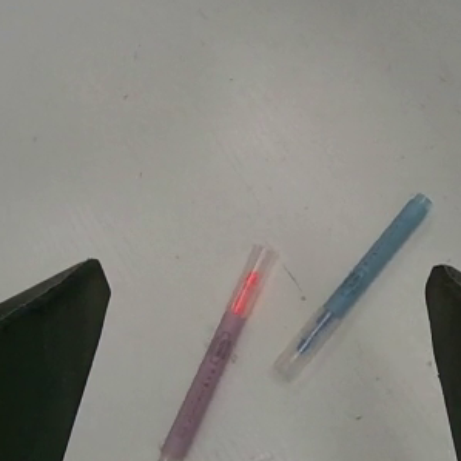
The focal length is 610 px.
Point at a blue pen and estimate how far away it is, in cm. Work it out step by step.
Location: (318, 327)
Endpoints: (281, 375), (425, 196)
Size in pixels = sqrt((425 - 281)^2 + (375 - 196)^2) = 230 px
Physical size: about 12.1 cm
Distance from the camera = focal length * physical size / size in pixels = 610 * 12.1 / 230 = 32.1 cm
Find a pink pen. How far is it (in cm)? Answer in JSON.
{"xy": [174, 449], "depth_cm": 29.7}
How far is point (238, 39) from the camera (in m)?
0.40
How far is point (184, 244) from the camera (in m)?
0.35
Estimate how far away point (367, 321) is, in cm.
31.1
